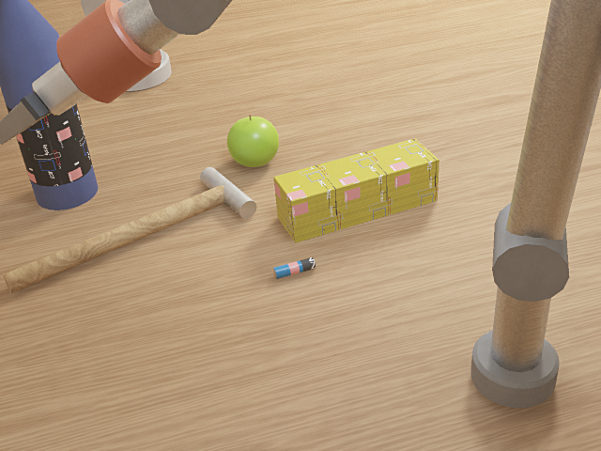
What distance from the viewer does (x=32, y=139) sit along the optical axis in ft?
3.361

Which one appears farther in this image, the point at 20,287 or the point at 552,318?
the point at 20,287

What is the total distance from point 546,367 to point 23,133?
0.709 metres

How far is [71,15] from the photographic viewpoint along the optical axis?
1713 mm

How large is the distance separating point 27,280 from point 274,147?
1.270ft

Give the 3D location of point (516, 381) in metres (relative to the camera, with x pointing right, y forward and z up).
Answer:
(0.204, 0.740, -0.147)

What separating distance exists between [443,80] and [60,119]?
65.4 cm

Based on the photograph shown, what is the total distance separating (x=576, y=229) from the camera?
38.54 inches

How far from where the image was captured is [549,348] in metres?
0.771

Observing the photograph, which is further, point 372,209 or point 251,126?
point 251,126

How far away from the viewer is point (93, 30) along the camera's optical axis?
675 mm

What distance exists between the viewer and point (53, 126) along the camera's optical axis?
101.9 centimetres

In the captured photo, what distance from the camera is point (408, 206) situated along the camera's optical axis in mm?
1033

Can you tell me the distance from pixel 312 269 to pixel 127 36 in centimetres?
38.2

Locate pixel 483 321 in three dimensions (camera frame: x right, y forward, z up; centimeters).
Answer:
(20.1, 85.7, -10.6)

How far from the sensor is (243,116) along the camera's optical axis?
1.281 m

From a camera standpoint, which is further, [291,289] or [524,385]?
[291,289]
